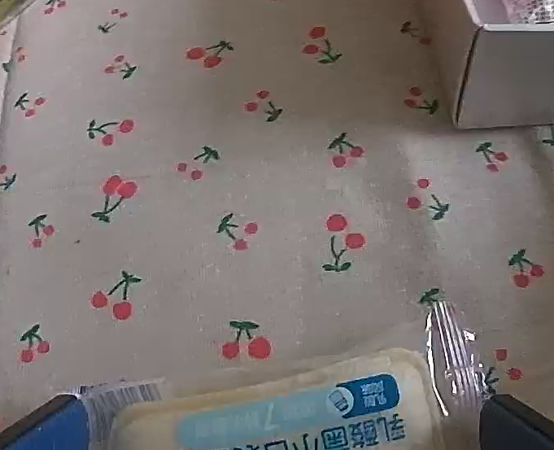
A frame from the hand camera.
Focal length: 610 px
Prompt: Give me the depth of pixel <175, 286>. Report lengths in millimetres. Just the number.
Response: 178

Prompt: Range to pixel <300, 19>? Report lengths in millimetres. Just the number.
Response: 222

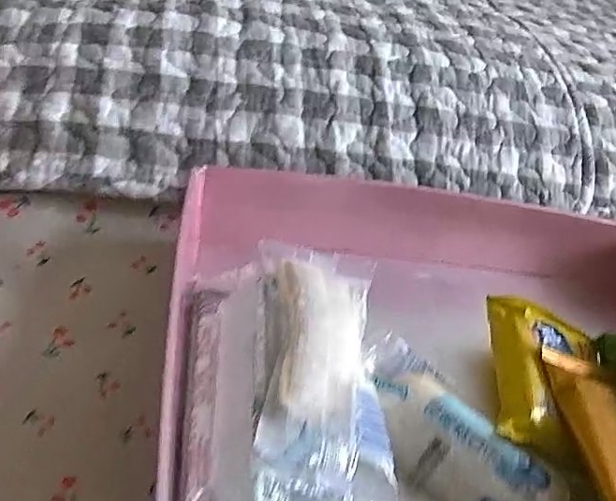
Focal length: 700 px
Prompt: Give me the depth of pixel <489, 379>. Report lengths in millimetres. Just the number.
Response: 306

Prompt: Range to pixel <424, 297>? Report lengths in millimetres. Just the number.
Response: 340

